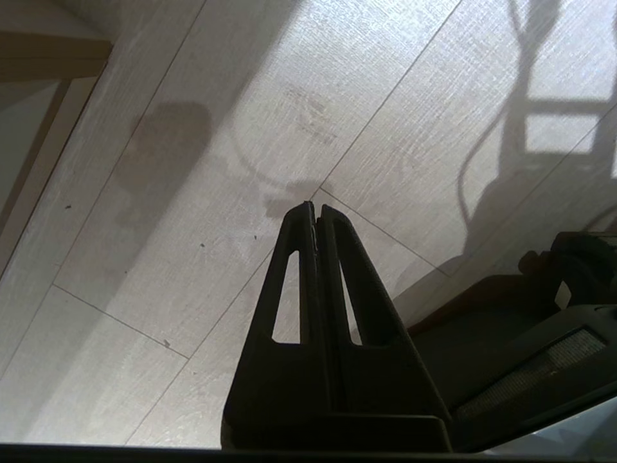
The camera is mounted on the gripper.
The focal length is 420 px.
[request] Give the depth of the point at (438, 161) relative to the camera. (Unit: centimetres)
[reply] Approx. 46.0 centimetres
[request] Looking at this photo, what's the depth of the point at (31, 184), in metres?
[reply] Approx. 0.405 metres
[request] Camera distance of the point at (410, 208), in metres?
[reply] Approx. 0.479 metres
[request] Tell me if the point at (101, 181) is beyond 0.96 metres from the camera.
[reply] No
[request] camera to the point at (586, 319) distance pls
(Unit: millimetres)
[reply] Approx. 321 millimetres
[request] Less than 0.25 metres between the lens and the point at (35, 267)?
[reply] No
